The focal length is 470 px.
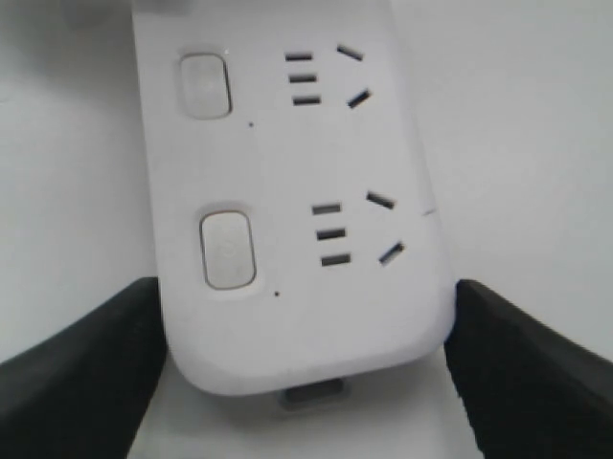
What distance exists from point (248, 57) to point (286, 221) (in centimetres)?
4.1

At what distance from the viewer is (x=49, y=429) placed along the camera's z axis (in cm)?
6.9

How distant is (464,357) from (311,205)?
0.167 ft

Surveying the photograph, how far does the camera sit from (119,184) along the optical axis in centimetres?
13.2

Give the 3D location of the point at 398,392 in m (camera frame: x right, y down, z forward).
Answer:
(0.025, 0.050, 0.128)

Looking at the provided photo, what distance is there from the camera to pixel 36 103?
13.4 centimetres

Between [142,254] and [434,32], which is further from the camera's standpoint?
[434,32]

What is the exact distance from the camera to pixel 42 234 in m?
0.125

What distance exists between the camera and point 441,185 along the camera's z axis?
0.491 feet

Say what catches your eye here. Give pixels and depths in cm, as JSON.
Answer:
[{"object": "strip", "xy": [296, 316], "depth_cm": 9.7}]

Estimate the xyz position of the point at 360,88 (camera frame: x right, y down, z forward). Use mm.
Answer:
(14, -30, 118)

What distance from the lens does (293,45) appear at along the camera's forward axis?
0.117 meters

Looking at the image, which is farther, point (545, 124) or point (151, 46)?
point (545, 124)

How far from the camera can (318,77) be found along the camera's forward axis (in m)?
0.117

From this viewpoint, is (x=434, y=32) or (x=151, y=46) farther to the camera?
(x=434, y=32)

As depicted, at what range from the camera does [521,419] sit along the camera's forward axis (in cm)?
8.7

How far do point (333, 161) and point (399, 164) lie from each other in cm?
1.7
